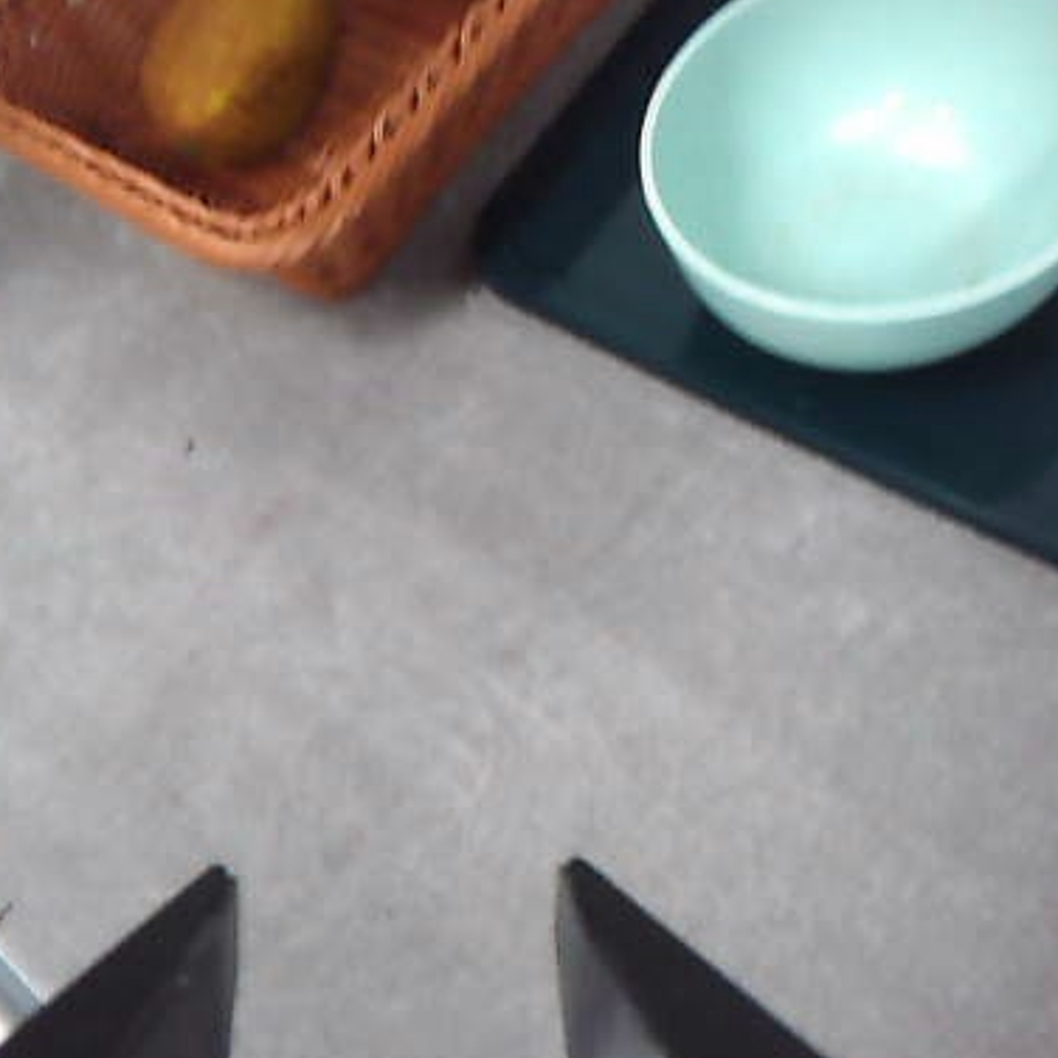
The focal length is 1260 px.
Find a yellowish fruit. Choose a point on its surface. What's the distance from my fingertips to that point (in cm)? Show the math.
Where the fingertips would meet: pixel (400, 905), depth: about 12.3 cm
Yellowish fruit: pixel (234, 54), depth: about 41.0 cm
Forward = object depth - fingertip depth = 41.0 - 12.3 = 28.7 cm
Right of the fingertips: about -5.1 cm
Down from the fingertips: about -20.6 cm
Distance = sqrt(forward^2 + right^2 + down^2) = sqrt(28.7^2 + (-5.1)^2 + (-20.6)^2) = 35.7 cm
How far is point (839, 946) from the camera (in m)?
0.298
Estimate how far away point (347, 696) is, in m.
0.363
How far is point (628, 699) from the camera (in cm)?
33.9
